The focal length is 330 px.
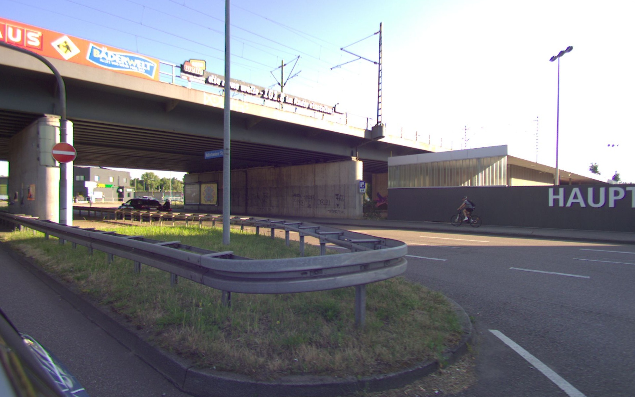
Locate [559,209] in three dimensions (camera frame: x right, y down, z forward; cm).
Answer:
(1390, 66, 1860)

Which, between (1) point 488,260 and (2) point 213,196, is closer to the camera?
(1) point 488,260

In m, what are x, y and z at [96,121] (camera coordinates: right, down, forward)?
(-10.29, -3.48, 15.68)

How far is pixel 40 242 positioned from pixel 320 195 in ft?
69.8

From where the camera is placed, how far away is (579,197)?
18.0 meters

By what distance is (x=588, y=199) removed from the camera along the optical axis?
58.1ft

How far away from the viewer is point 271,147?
23.7m

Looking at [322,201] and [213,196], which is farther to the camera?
[213,196]

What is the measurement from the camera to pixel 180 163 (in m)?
32.7

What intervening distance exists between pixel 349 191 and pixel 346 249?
1682 centimetres

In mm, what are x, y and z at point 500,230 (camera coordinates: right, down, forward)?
(10199, 1755, 17910)

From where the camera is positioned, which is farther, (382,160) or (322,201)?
(382,160)

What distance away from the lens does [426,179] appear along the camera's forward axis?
936 inches

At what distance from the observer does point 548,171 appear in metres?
31.3

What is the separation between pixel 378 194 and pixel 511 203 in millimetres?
21576

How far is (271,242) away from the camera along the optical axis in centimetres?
925

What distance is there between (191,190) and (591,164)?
7647cm

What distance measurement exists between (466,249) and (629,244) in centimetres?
796

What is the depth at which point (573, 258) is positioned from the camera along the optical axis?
941 cm

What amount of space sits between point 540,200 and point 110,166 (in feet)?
130

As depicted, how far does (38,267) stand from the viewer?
22.0ft

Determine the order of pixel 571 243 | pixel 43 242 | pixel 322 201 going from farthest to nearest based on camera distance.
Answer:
1. pixel 322 201
2. pixel 571 243
3. pixel 43 242

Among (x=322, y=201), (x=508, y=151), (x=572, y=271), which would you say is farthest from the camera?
(x=322, y=201)
